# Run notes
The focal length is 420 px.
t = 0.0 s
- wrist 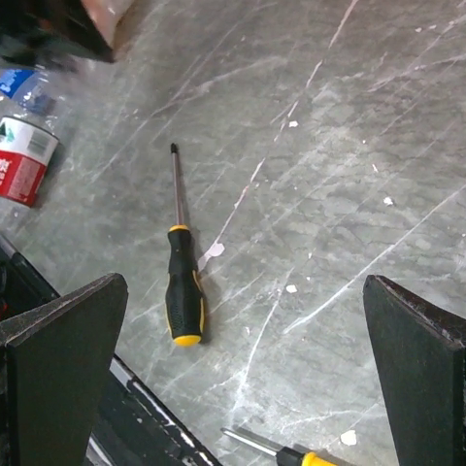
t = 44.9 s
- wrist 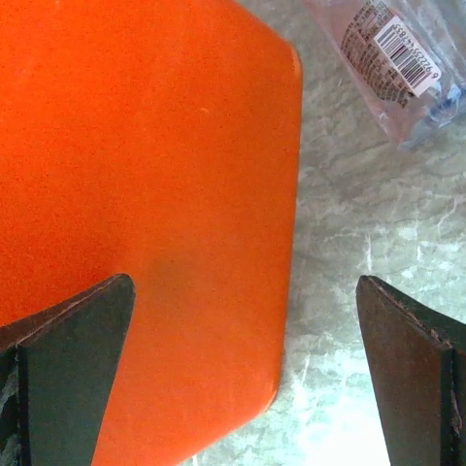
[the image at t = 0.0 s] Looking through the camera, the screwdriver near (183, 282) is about 337 millimetres away.
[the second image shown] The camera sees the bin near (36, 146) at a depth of 131 millimetres.
